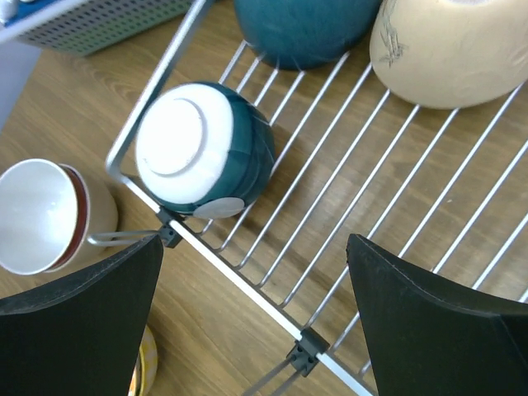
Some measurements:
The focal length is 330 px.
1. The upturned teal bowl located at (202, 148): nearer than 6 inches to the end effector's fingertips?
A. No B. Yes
B. Yes
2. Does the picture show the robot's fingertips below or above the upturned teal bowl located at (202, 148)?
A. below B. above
A. below
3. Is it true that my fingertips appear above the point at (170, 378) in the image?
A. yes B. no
A. yes
